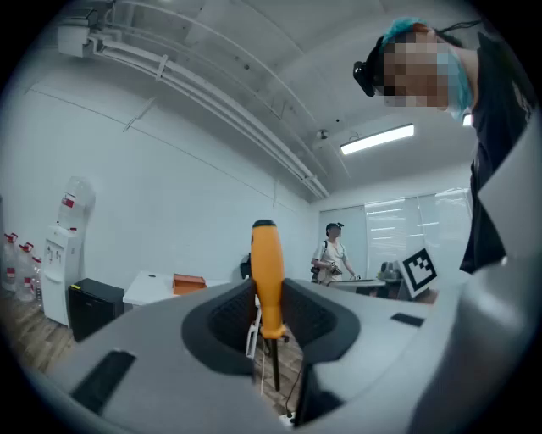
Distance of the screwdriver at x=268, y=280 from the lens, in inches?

4.0 in.

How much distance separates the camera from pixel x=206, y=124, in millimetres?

1592 mm from the camera.

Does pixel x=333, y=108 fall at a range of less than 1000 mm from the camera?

No

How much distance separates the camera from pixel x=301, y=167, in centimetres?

221.6 cm, roughly.

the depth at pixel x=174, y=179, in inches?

Its depth is about 49.4 in.

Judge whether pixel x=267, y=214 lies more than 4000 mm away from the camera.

No

